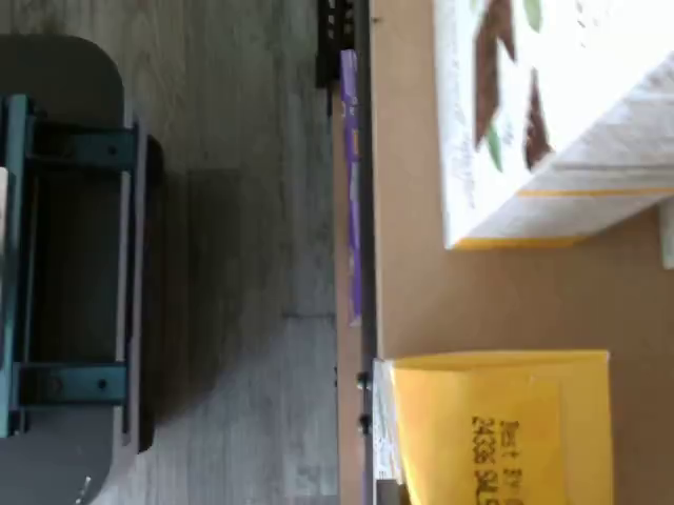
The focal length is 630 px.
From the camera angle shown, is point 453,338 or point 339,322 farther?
point 339,322

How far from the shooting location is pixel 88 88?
0.68 meters

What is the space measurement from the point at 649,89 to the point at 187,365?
0.92 m

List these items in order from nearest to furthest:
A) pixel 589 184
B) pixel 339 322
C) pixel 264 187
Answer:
pixel 589 184, pixel 339 322, pixel 264 187

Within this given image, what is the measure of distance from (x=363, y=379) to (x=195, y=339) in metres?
0.71

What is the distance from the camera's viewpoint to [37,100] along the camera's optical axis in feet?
2.21

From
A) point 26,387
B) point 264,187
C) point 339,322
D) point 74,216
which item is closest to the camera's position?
point 26,387

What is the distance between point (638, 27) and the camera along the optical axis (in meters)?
0.10

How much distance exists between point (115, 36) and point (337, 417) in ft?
2.33

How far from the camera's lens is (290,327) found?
38.74 inches

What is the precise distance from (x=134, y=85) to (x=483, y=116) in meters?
0.96

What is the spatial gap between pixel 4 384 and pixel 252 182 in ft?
1.74

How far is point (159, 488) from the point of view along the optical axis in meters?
0.94

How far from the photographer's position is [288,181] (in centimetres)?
102.2

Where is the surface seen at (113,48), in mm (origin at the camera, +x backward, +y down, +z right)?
(-1043, -351, -380)

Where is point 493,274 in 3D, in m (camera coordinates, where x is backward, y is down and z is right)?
(-0.270, 0.004, 0.063)

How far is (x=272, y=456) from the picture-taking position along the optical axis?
0.95 m

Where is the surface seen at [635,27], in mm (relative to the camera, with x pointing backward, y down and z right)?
(-105, -39, 48)

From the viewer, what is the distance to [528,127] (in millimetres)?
157

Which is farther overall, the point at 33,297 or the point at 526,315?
the point at 33,297

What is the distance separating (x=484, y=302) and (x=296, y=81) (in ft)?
2.81

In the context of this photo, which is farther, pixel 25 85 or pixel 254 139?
pixel 254 139

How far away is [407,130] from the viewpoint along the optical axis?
27.8cm
